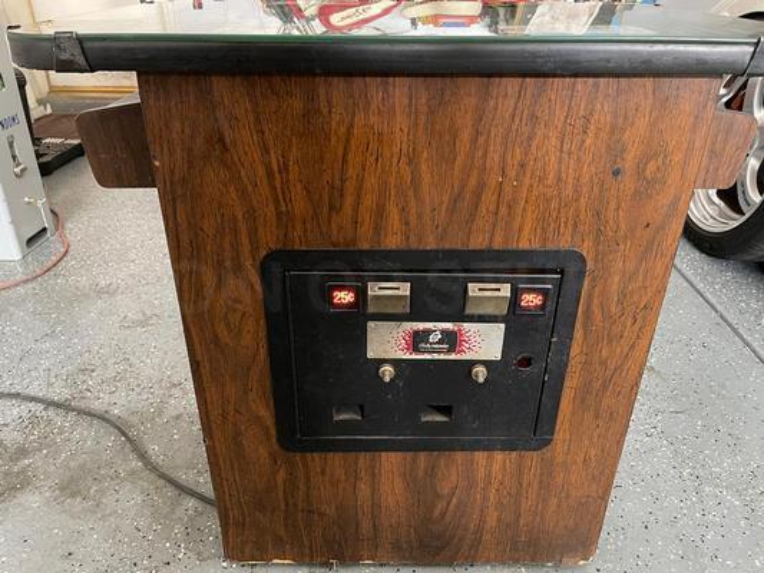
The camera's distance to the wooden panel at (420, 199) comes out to 107.2cm.
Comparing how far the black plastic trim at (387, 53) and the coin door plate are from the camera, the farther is the coin door plate.
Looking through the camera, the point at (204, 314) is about 115.0cm away.
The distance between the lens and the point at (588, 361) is 119.1cm.
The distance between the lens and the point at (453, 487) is 130.0cm.
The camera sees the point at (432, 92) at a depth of 100.5cm.
